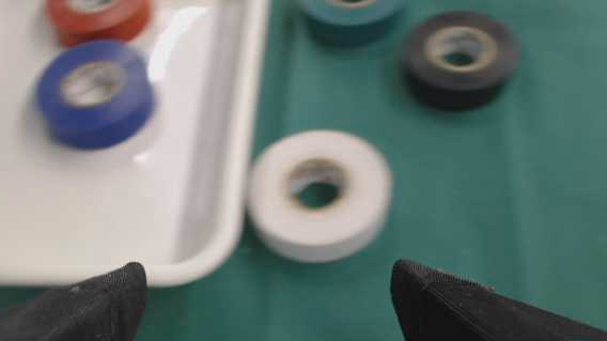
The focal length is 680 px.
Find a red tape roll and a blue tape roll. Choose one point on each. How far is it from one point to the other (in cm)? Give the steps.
Red tape roll: pixel (80, 20), depth ≈ 45.2 cm
Blue tape roll: pixel (95, 95), depth ≈ 43.0 cm
Offset across the image ≈ 5.7 cm
Depth offset = 45.2 − 43.0 = 2.2 cm
Total distance = √(offset across the image² + depth offset²) = √(5.7² + 2.2²) = 6.1 cm
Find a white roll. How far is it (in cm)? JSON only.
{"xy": [306, 234], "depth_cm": 35.2}
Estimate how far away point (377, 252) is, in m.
0.365
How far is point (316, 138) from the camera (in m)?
0.385
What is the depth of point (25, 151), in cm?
42.7
